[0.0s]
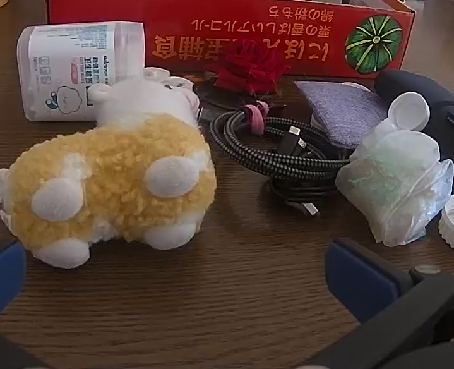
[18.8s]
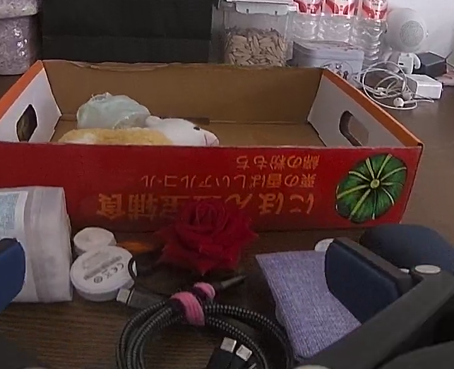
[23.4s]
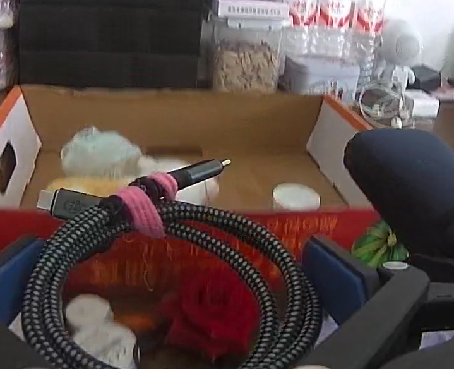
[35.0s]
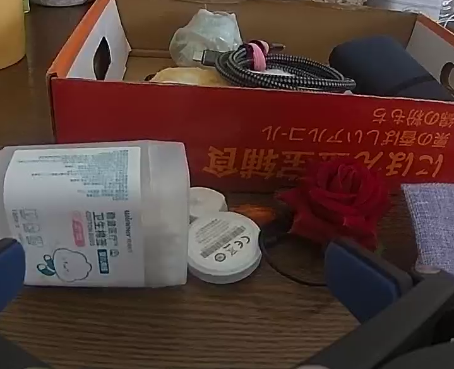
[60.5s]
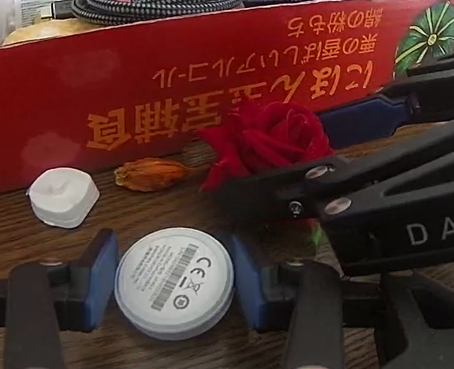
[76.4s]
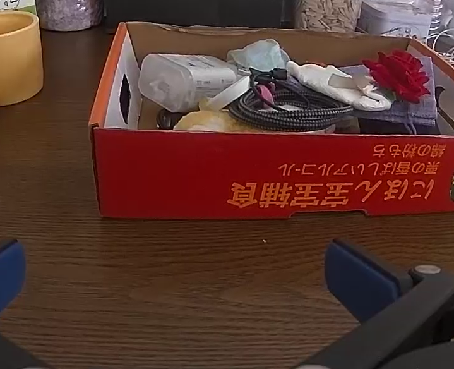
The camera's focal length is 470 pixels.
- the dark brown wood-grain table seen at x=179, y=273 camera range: 11.1 inches.
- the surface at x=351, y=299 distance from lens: 4.8 inches.
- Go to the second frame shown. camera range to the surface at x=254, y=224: 13.5 inches.
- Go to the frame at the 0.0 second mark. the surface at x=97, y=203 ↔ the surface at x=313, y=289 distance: 4.4 inches.
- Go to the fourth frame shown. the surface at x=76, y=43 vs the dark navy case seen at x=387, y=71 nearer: The surface at x=76, y=43.
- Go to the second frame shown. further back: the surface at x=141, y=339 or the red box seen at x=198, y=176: The red box seen at x=198, y=176.
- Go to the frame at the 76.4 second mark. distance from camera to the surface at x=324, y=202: 12.7 inches.
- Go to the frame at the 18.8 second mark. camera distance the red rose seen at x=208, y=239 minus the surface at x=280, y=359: 2.0 inches.
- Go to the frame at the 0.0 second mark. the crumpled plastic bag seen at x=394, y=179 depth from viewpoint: 9.1 inches.
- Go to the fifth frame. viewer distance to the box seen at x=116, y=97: 7.3 inches.
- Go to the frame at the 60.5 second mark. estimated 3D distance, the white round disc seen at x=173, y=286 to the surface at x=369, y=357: 2.8 inches.
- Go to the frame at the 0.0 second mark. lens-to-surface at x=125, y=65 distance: 11.2 inches.
